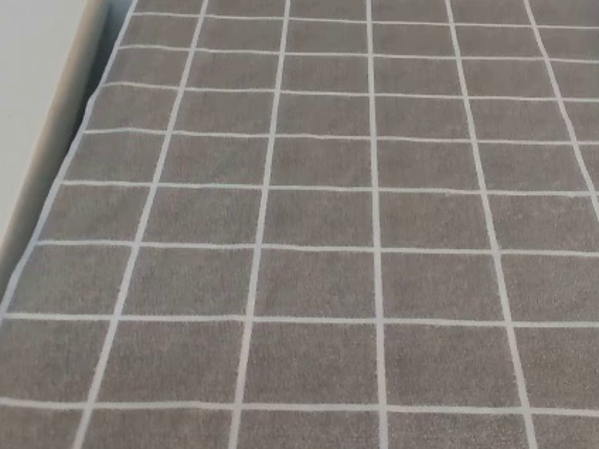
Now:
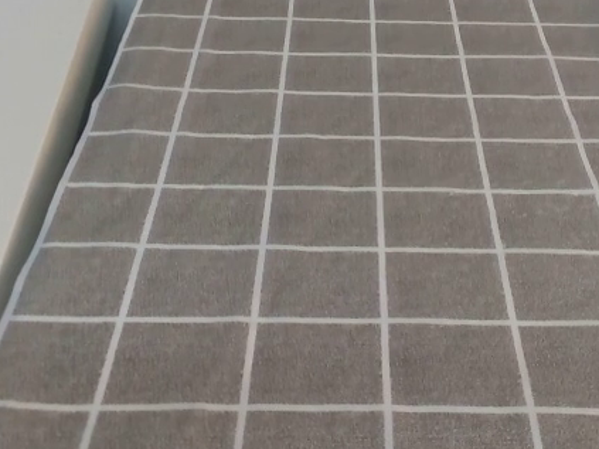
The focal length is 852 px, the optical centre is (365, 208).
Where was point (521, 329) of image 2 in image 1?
[517, 330]
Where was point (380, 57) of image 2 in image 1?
[376, 57]
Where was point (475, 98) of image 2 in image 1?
[471, 99]
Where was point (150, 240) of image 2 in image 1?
[145, 238]
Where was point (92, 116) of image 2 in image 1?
[88, 114]
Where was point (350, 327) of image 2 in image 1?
[345, 327]
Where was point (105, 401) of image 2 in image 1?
[99, 399]
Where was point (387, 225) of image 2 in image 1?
[383, 226]
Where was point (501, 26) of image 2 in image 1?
[498, 27]
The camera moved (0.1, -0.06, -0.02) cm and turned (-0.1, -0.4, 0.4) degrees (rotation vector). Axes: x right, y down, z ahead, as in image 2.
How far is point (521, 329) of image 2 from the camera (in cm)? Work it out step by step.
Same point in image 1: (517, 330)
Lens distortion: small
Without the rotation = (517, 330) rotated by (0.1, 0.4, -0.4) degrees = (524, 328)
Shift in x = 524 - 521 = 3 px, too small to triangulate
Depth ≈ 33.8 cm
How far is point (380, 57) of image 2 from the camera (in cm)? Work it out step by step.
Same point in image 1: (376, 57)
Lens distortion: small
Without the rotation = (376, 57) rotated by (0.1, 0.4, -0.4) degrees = (381, 55)
Shift in y = 55 - 57 = -2 px, too small to triangulate
Depth ≈ 50.3 cm
